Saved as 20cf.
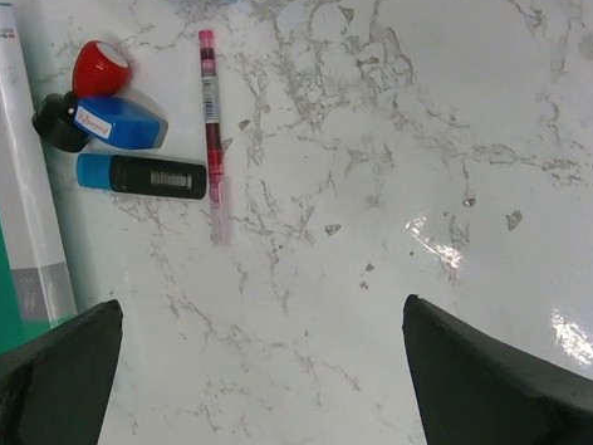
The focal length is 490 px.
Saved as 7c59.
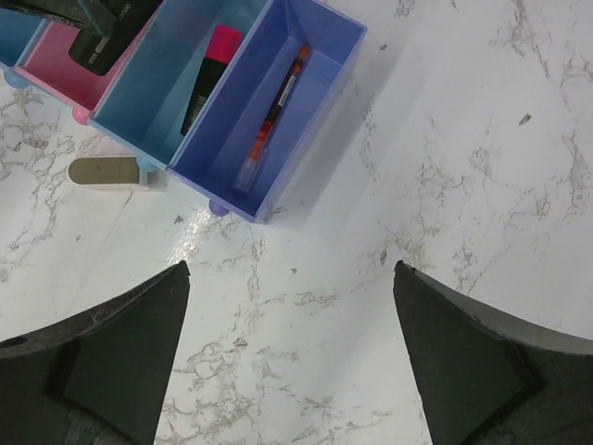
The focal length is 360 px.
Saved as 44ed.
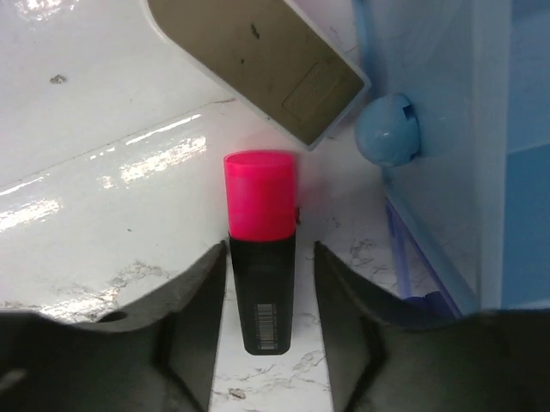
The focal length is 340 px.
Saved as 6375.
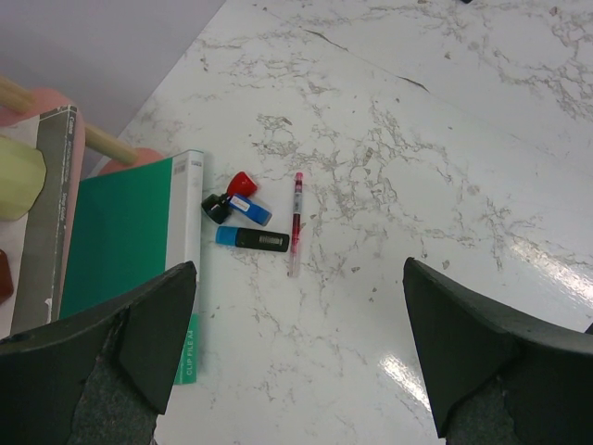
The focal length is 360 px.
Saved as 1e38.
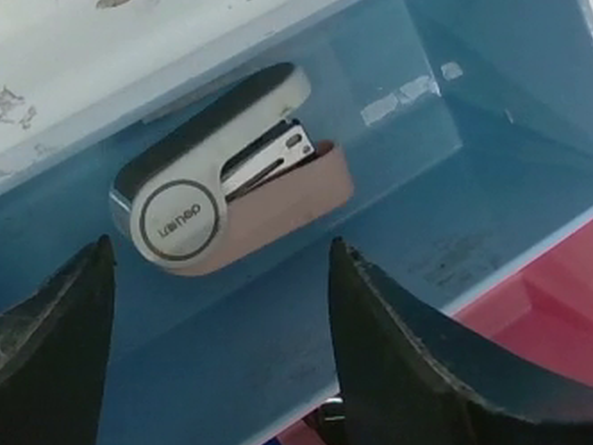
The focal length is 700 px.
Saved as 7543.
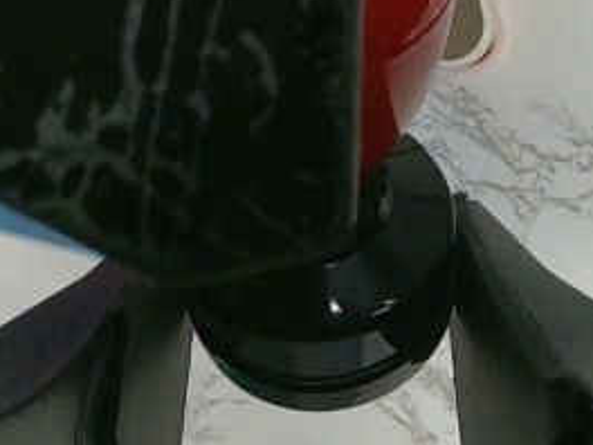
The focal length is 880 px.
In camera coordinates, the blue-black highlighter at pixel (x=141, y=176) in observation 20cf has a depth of 345 millimetres.
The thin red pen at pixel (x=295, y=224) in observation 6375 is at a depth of 479 millimetres.
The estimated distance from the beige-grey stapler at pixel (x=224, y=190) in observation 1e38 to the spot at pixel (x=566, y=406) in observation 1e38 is 124 millimetres.
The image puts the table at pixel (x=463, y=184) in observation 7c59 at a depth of 321 millimetres.
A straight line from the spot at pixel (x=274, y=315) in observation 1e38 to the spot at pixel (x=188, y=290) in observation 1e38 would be 32 millimetres long.
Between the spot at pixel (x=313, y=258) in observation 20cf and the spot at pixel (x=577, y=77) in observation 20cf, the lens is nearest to the spot at pixel (x=577, y=77) in observation 20cf.
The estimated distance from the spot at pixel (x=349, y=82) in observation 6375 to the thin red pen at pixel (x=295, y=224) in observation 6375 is 216 millimetres.
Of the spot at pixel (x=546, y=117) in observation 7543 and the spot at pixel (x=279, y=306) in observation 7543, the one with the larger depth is the spot at pixel (x=546, y=117) in observation 7543.
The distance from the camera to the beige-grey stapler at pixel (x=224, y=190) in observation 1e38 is 181 millimetres.
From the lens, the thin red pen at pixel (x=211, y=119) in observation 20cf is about 325 millimetres away.
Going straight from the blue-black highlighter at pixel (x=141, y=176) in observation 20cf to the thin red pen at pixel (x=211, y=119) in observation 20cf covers 68 millimetres.
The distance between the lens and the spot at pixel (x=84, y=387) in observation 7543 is 84 millimetres.
